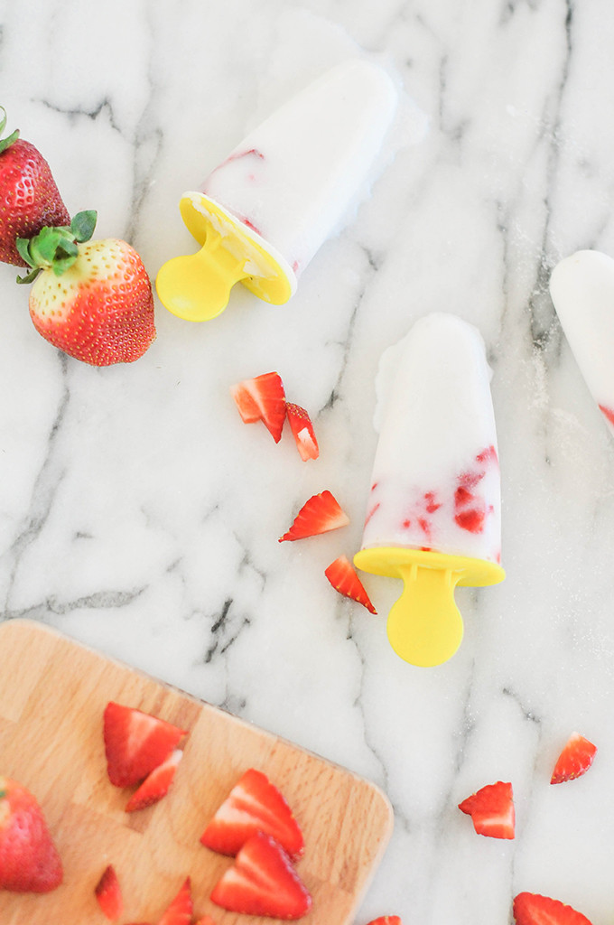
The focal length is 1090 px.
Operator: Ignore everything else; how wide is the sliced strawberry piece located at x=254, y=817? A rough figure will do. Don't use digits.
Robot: Twenty millimetres.
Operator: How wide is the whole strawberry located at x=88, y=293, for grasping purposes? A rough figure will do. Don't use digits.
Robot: Thirty-seven millimetres.
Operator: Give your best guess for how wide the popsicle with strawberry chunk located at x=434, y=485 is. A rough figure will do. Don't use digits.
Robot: Thirty-eight millimetres.
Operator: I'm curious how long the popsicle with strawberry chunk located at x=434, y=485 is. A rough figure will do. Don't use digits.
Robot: One hundred five millimetres.
